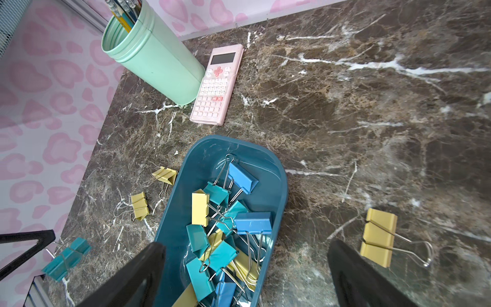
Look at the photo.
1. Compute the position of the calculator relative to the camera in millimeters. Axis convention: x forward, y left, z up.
(344, 62, 97)
